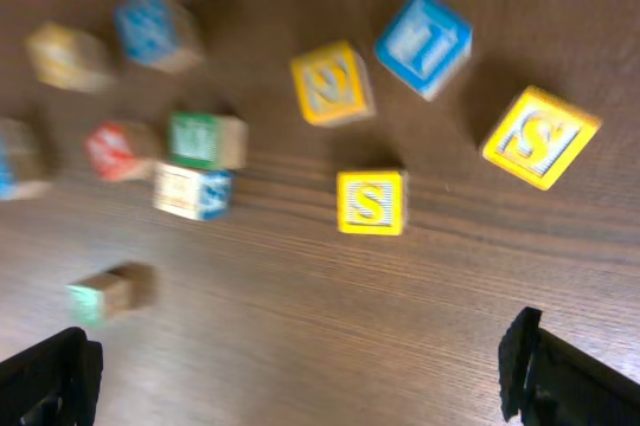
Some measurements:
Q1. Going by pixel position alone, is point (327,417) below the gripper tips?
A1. yes

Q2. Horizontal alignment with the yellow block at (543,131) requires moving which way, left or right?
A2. right

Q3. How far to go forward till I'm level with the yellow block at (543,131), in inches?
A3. 3.4 inches

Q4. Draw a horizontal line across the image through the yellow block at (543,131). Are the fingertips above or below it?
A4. below

